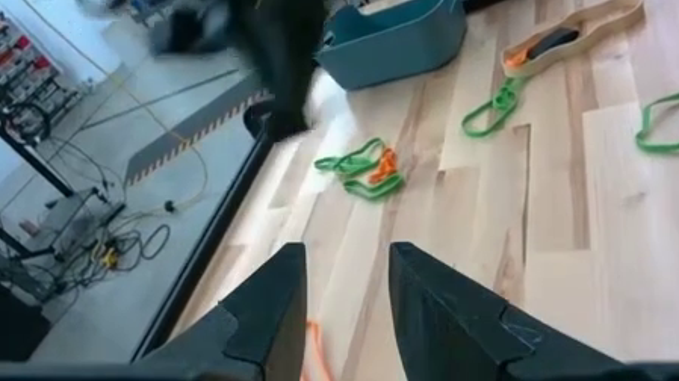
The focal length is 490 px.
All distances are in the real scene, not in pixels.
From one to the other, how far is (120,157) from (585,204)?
3.938 metres

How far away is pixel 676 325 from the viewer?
29.9cm

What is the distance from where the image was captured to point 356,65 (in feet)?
2.170

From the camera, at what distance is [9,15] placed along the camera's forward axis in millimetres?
4727

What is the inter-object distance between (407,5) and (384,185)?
13.30 inches

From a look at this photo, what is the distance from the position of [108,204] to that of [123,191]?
0.135 metres

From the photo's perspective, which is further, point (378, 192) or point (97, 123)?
point (97, 123)

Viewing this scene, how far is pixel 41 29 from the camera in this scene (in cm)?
494.6

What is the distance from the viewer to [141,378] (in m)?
0.035

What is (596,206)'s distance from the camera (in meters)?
0.381

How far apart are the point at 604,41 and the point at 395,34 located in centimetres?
22.3

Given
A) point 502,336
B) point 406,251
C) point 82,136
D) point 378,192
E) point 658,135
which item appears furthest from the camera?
point 82,136

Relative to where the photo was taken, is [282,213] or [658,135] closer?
[658,135]

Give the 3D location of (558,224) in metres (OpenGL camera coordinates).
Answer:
(0.166, -0.026, -0.386)

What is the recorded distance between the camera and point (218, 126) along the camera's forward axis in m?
3.248

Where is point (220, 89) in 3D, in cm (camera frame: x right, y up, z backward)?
(-94.1, 79.0, -377.0)

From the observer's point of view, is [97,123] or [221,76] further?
[97,123]

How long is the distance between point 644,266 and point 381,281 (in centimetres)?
19.2

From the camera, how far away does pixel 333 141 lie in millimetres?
640

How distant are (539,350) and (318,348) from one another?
1.210ft

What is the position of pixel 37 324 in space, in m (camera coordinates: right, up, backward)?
(-1.540, -0.683, -2.391)

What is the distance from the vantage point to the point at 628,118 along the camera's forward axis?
42.5 centimetres

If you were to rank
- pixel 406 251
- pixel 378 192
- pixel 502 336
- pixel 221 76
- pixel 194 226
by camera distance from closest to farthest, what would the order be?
pixel 502 336 → pixel 406 251 → pixel 378 192 → pixel 194 226 → pixel 221 76
